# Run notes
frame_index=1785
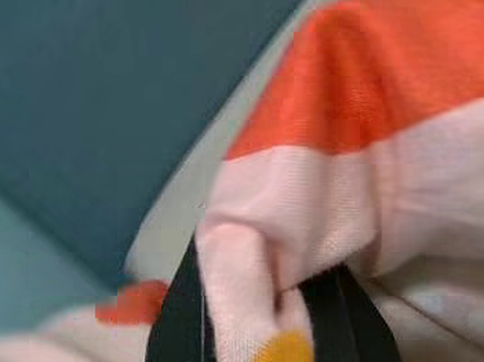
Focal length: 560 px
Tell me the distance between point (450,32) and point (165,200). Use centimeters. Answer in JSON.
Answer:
{"result_cm": 70.3}
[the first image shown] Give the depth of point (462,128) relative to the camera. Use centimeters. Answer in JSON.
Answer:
{"result_cm": 7.5}
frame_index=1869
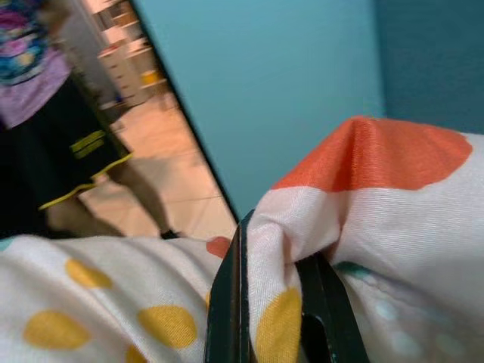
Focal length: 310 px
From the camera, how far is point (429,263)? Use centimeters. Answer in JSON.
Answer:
{"result_cm": 7.2}
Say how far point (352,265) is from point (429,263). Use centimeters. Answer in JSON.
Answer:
{"result_cm": 2.1}
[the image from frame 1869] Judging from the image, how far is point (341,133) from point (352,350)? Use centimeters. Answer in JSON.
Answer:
{"result_cm": 5.3}
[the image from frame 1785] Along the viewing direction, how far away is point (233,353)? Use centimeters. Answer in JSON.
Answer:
{"result_cm": 6.8}
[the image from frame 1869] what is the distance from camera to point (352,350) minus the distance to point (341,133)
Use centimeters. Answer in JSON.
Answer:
{"result_cm": -2.2}
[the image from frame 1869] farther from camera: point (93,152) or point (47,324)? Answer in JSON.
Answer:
{"result": "point (93,152)"}
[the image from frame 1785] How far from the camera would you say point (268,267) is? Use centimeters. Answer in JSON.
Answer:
{"result_cm": 7.2}
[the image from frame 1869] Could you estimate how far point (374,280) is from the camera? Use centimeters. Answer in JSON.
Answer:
{"result_cm": 8.4}
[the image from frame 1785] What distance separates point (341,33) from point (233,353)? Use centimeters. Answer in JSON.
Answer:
{"result_cm": 4.6}
